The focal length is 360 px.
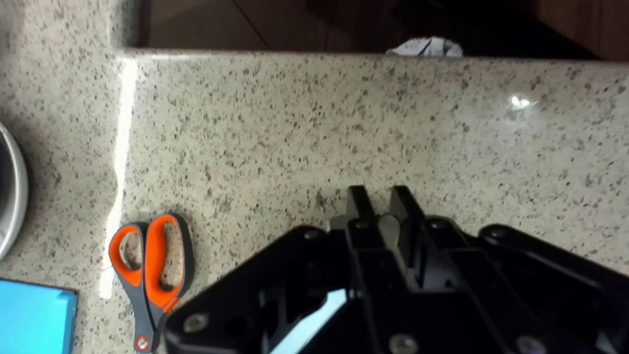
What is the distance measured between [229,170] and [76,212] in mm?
153

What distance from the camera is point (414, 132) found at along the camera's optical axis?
28.2 centimetres

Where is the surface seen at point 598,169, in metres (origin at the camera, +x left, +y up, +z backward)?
(-0.201, 0.006, -0.258)

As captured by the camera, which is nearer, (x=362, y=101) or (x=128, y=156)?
(x=362, y=101)

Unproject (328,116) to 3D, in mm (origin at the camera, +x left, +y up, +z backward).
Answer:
(-10, 50, -295)

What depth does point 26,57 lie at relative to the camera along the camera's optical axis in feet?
1.147

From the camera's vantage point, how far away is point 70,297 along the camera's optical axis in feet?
1.045

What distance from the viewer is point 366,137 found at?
0.288 metres

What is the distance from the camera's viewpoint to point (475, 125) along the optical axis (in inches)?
10.80

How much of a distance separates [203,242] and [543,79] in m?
0.297

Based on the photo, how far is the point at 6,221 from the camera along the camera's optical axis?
0.308 m

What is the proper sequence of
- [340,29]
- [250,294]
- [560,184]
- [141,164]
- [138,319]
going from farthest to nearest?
[340,29], [141,164], [138,319], [560,184], [250,294]

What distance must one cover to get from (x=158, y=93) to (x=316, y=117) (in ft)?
0.481

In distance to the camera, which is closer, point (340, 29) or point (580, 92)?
point (580, 92)

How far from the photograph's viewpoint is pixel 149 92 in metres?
0.325

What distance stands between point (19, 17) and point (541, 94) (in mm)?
474

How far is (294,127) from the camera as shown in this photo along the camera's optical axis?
0.299m

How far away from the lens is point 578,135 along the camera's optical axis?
0.261 m

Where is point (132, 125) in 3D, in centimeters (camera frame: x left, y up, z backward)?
(16.7, 4.8, -32.6)

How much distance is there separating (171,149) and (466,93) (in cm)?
25.0

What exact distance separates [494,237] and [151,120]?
0.300 meters

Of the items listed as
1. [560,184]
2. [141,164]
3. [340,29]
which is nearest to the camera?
[560,184]
